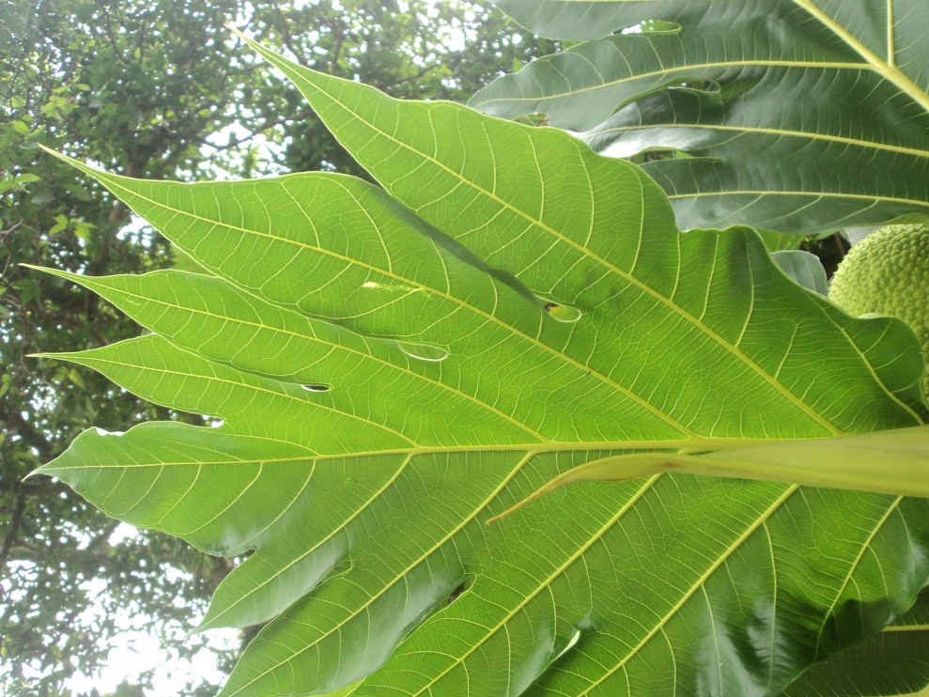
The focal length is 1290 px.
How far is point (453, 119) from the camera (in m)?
0.528
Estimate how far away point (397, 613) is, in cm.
66.0
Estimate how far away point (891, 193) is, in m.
0.668
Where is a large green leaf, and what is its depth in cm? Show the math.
Position in the image: (484, 421)
Edges: (78, 278), (909, 596)
Size in the image = √((909 − 78)² + (596 − 278)²) = 890 px
Actual size ≈ 44.0 cm
Distance from the camera = focal length × actual size ÷ size in the image = 1290 × 44.0 ÷ 890 = 63.8 cm
